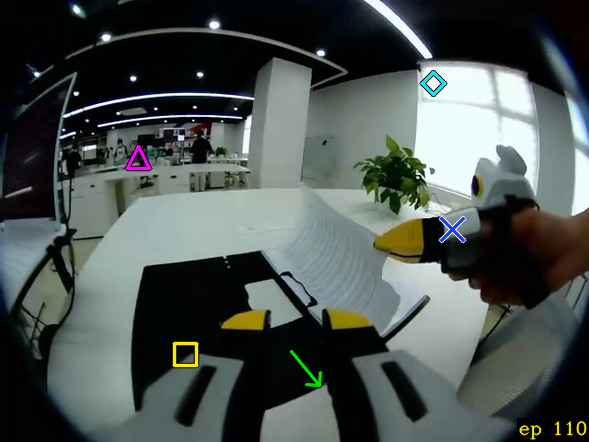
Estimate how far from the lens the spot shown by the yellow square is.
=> about 16.4 centimeters
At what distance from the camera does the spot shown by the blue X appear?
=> about 11.0 centimeters
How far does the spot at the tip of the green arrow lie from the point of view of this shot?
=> about 15.6 centimeters
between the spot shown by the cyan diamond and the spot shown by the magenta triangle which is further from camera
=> the spot shown by the magenta triangle
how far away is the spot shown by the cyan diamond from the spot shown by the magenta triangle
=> about 657.5 centimeters
